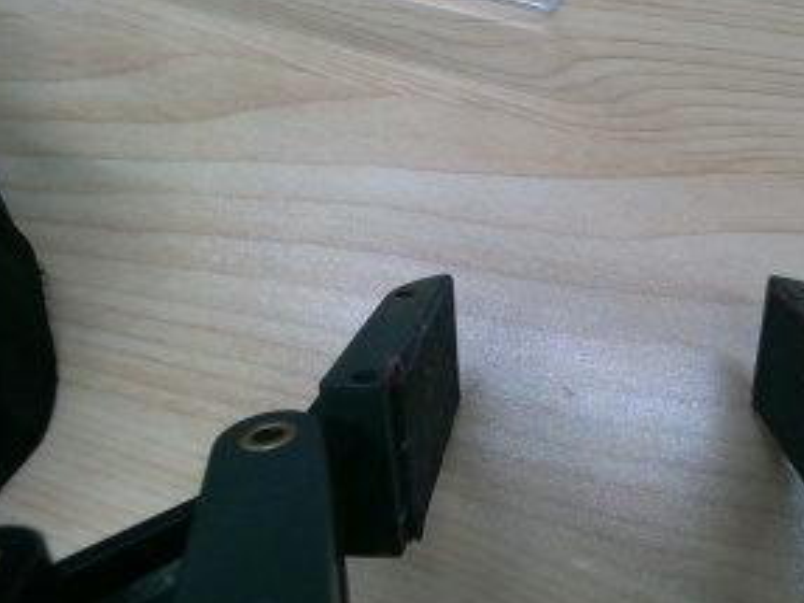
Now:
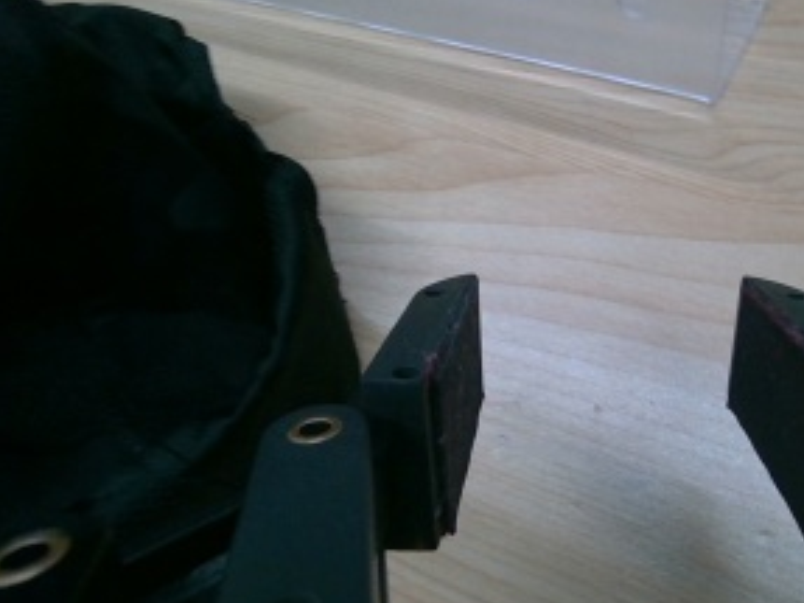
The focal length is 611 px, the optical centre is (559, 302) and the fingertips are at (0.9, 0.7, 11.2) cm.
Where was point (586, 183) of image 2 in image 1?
[389, 109]
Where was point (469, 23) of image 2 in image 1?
out of view
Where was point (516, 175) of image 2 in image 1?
[300, 100]
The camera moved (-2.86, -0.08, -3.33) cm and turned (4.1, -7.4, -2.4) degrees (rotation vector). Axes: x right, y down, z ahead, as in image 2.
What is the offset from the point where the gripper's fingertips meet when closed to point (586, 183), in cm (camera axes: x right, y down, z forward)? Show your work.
In image 1: (389, 109)
Lens distortion: small
Without the rotation = (389, 109) rotated by (-4.1, 7.4, 2.4) degrees = (481, 155)
Disparity in x = 481 - 586 = -105 px
Pixels from centre = 481 - 559 = -78 px
Depth = (focal length * move right - pixels from centre * move ahead) / disparity = (611 * (-2.86) - (-78) * (-3.33)) / (-105) = (-1747.46 - 259.74) / (-105) = -2007.2 / (-105) = 19.1 cm
Right of the camera = (x - centre x) * depth / focal length = (586 - 559) * 19.1 / 611 = 0.8 cm
Down from the camera = (y - centre y) * depth / focal length = (183 - 302) * 19.1 / 611 = -3.7 cm
From the fingertips = (right, down, depth) - fingertips = (0.8, -3.7, 19.1) - (0.9, 0.7, 11.2) = (-0.1, -4.4, 7.9) cm
Is that point where the fingertips would close? no
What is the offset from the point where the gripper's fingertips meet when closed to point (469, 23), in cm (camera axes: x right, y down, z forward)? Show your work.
In image 1: out of view, so can't triangulate
Depth by eye ~ 22.6 cm
Right of the camera = (x - centre x) * depth / focal length = (469 - 559) * 22.6 / 611 = -3.3 cm
Down from the camera = (y - centre y) * depth / focal length = (23 - 302) * 22.6 / 611 = -10.3 cm
From the fingertips = (right, down, depth) - fingertips = (-3.3, -10.3, 22.6) - (0.9, 0.7, 11.2) = (-4.2, -11.0, 11.4) cm
Is that point where the fingertips would close? no
